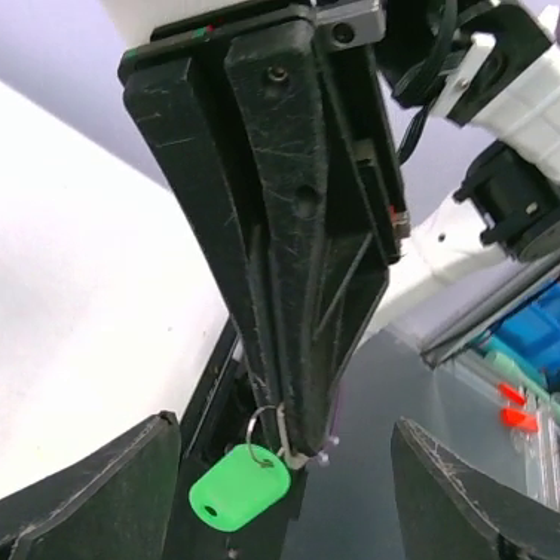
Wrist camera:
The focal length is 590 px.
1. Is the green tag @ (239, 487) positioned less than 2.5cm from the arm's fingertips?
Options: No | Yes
No
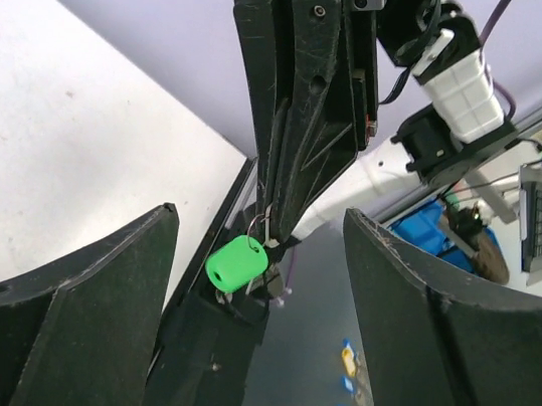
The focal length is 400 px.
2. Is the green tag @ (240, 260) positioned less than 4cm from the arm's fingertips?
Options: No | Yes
No
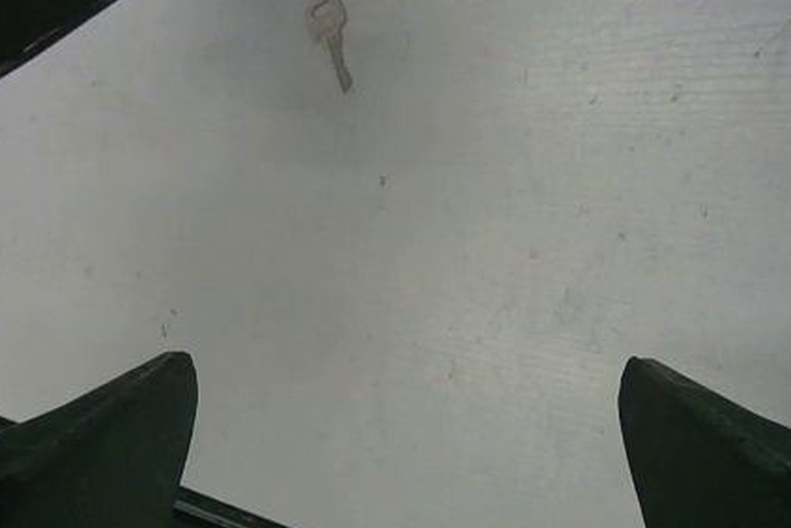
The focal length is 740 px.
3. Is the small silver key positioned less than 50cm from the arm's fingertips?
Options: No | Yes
Yes
